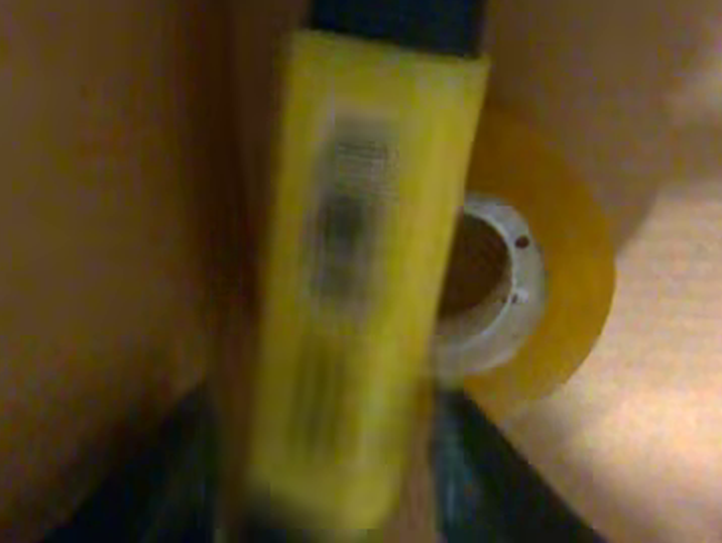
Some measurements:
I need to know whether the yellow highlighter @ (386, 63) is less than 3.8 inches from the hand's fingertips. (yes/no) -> Yes.
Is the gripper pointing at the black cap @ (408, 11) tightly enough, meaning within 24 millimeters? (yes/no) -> No.
